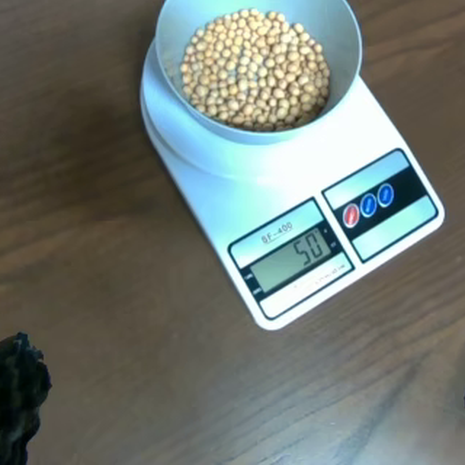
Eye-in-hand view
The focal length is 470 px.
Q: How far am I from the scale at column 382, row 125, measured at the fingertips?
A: roughly 10.5 in
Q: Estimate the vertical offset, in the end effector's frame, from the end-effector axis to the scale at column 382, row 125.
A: 0.9 in down
